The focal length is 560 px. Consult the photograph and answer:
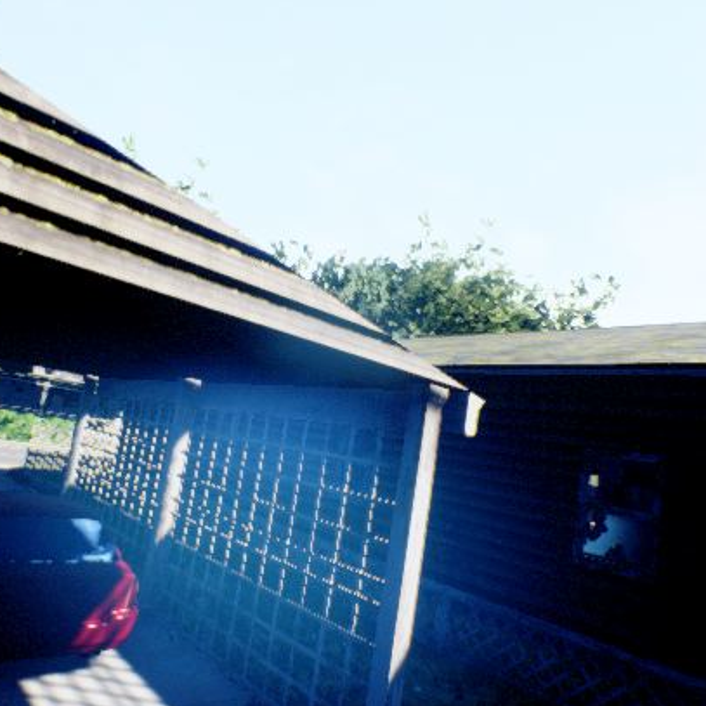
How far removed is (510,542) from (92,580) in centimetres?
590

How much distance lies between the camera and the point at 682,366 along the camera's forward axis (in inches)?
248

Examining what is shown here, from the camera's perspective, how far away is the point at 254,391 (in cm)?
792

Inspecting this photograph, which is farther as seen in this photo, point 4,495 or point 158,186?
point 4,495

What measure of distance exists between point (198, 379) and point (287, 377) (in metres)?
2.72

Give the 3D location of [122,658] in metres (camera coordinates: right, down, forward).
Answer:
(-2.86, 3.79, 6.46)

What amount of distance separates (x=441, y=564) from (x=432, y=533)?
52 cm

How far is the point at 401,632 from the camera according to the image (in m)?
4.85

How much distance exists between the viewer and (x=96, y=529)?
6.84 m

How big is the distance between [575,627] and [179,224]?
737cm

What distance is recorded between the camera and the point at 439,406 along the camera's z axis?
17.3ft

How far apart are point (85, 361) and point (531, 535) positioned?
7396 mm

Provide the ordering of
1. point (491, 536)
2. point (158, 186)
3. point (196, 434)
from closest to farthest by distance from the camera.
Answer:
point (158, 186) → point (491, 536) → point (196, 434)

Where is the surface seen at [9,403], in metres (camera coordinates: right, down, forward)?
(-31.49, 4.68, 48.15)

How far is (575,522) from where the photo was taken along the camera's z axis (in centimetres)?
791

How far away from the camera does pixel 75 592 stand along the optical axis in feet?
18.9

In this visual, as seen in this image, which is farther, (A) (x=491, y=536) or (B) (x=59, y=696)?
(A) (x=491, y=536)

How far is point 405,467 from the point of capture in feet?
16.9

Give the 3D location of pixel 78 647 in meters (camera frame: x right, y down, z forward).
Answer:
(-3.03, 3.27, 5.73)

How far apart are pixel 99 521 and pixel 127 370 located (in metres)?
2.82

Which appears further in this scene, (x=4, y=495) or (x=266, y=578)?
(x=266, y=578)

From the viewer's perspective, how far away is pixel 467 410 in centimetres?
531

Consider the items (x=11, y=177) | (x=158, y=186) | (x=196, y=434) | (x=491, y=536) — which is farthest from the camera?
(x=196, y=434)
